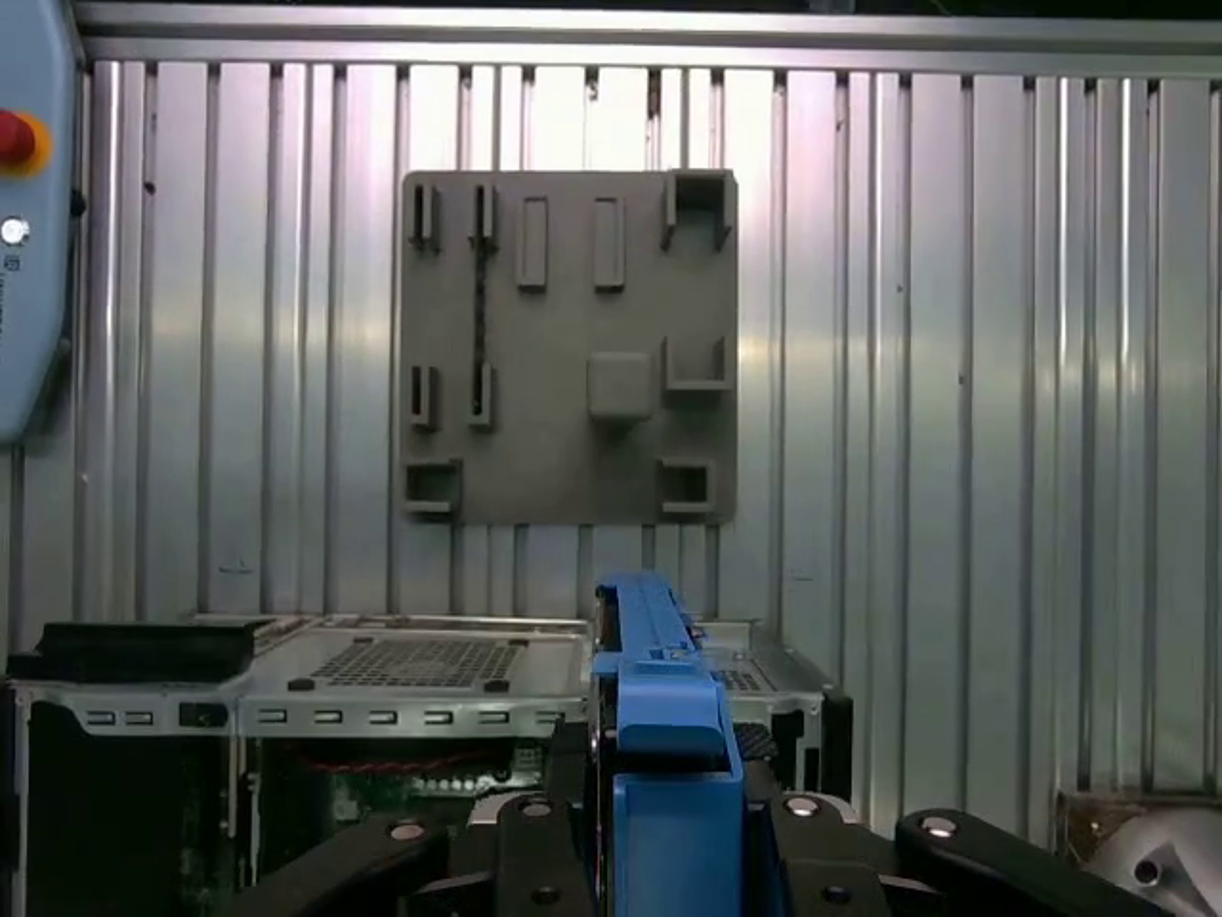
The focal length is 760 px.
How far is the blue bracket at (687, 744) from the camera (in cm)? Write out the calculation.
Physical size: about 2.0 cm
Edge pixels: (618, 751), (734, 741)
Size in pixels = sqrt((734 - 618)^2 + (751 - 741)^2) = 116 px
Depth = focal length * physical size / size in pixels = 760 * 2.0 / 116 = 13.1 cm
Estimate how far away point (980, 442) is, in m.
0.478
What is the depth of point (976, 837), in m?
0.107
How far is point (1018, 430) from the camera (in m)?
0.479
